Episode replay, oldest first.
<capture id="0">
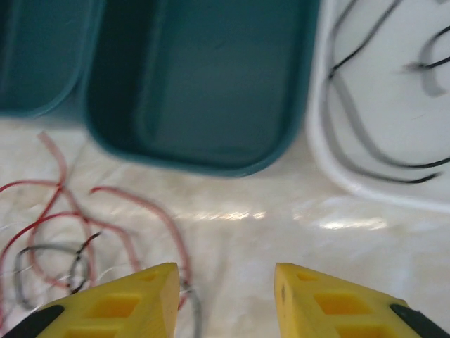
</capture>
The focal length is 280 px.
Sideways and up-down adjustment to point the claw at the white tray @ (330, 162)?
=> right 6.5 centimetres / up 0.3 centimetres
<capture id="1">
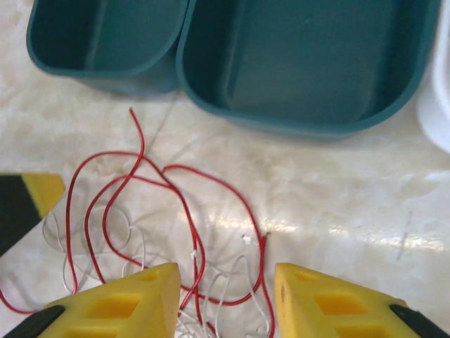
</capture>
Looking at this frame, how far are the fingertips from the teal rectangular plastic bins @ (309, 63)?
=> 21.1 centimetres
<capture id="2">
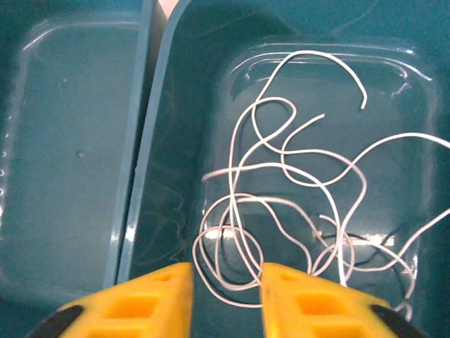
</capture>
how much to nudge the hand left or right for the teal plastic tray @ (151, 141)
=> left 3.5 centimetres
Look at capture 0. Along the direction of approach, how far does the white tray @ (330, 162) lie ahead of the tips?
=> 8.6 centimetres
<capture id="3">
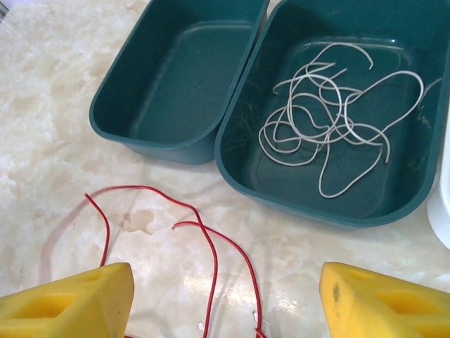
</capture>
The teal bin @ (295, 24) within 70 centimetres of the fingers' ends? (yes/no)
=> yes
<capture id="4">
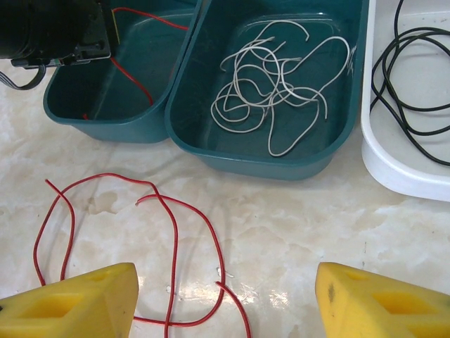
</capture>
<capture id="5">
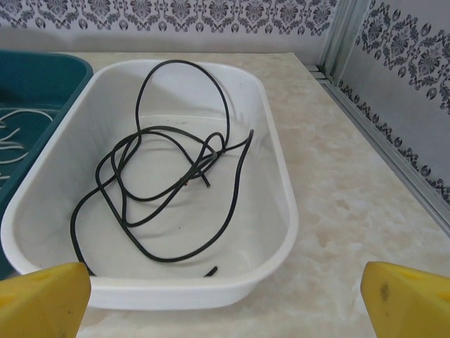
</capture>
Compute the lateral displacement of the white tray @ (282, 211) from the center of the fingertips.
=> right 3.5 centimetres
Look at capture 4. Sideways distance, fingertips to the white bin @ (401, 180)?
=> right 13.2 centimetres
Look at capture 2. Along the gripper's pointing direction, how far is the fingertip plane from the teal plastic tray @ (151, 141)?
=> 5.3 centimetres
